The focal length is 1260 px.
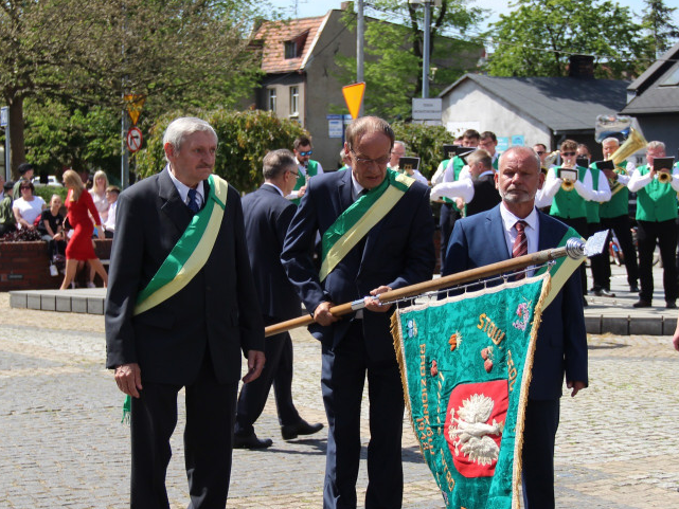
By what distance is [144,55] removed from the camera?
30435mm

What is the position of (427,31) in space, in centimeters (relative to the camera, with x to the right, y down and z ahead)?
(230, -587, 3341)

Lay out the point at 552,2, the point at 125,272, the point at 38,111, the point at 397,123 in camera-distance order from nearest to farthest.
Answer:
the point at 125,272 → the point at 397,123 → the point at 38,111 → the point at 552,2

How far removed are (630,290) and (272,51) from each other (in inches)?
2296

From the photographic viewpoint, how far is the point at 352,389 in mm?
5512

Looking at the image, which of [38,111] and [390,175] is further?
[38,111]

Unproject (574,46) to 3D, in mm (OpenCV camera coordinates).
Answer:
(12101, -10743, 65779)

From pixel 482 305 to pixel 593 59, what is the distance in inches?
2362

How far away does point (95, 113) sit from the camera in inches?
1825

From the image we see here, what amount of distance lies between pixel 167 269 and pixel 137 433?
0.69 m

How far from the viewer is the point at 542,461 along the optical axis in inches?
212

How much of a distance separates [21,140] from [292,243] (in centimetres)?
2530

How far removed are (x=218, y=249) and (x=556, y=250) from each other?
1.39 m

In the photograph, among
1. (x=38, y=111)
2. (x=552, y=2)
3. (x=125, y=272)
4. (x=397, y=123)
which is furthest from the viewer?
(x=552, y=2)

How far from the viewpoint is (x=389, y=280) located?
5527 millimetres

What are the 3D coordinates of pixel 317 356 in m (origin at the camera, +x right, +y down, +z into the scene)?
(-0.22, 1.00, 12.35)

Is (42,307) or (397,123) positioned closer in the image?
(42,307)

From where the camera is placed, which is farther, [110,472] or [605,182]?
[605,182]

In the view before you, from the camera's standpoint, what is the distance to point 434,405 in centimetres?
499

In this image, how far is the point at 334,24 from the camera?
255 feet

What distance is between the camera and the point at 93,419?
29.2 ft

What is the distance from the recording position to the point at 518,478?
464 centimetres

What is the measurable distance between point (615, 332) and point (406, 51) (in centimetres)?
4532
